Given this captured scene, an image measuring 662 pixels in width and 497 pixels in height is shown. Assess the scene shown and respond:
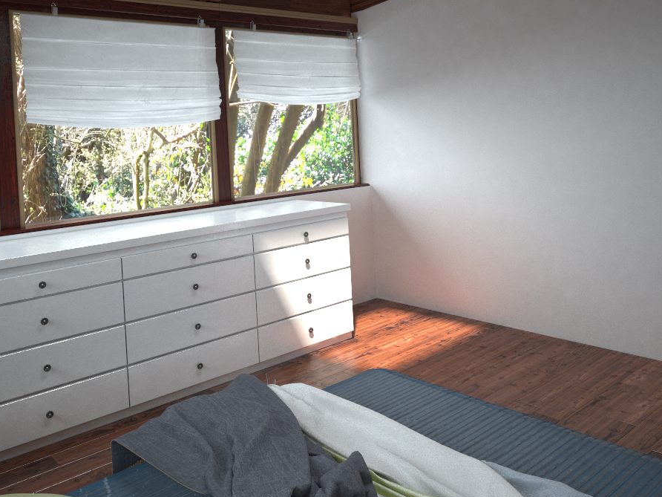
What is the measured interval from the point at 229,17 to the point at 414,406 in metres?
2.87

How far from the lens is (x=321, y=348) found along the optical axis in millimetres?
4233

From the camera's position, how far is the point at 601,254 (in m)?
3.85

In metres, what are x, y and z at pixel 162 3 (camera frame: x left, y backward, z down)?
(1.06, -3.88, -1.52)

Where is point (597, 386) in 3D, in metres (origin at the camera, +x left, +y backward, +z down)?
(-1.36, -3.44, 0.69)

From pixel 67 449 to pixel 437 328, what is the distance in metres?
2.37

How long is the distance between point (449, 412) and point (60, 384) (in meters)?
1.78

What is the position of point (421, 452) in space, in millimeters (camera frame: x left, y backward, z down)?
(-281, -2146, 621)

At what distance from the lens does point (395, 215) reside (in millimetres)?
5035

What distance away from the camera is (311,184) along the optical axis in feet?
16.2

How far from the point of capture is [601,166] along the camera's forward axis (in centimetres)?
374

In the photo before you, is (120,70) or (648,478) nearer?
(648,478)

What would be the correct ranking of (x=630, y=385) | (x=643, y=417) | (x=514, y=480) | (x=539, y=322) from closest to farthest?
1. (x=514, y=480)
2. (x=643, y=417)
3. (x=630, y=385)
4. (x=539, y=322)

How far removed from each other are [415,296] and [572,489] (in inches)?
126

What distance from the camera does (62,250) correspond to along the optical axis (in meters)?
3.05

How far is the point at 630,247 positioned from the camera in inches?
146

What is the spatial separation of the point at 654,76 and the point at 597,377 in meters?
1.64

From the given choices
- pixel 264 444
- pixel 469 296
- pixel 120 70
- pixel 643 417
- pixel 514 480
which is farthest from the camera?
pixel 469 296

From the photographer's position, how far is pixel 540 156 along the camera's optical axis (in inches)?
158

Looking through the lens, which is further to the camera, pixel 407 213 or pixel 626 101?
pixel 407 213

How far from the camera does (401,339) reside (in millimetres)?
4314

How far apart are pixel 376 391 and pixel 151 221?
1848 mm

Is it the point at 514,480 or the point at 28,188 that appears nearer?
the point at 514,480
